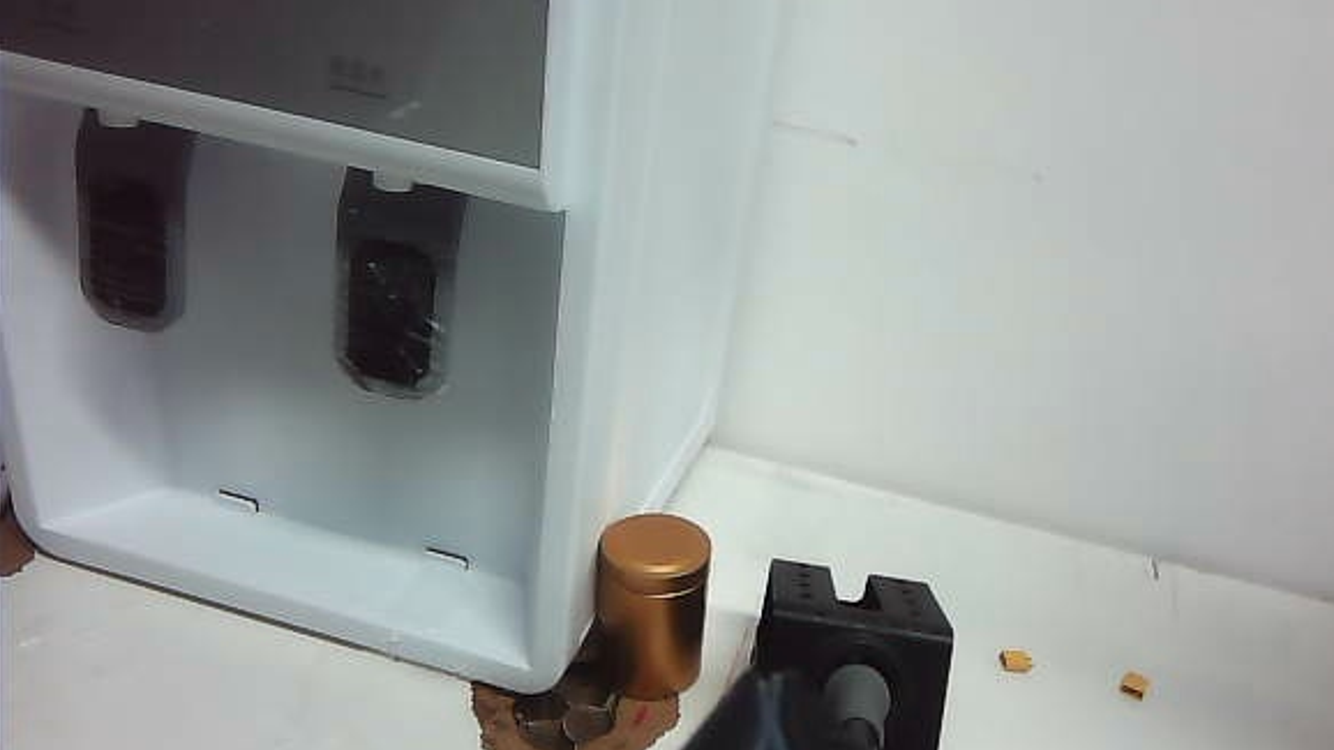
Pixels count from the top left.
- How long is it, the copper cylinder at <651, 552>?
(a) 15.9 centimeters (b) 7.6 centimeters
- b
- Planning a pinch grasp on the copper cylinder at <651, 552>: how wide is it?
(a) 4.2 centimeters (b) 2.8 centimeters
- a
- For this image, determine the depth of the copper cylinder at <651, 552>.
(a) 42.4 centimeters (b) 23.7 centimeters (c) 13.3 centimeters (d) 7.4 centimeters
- a
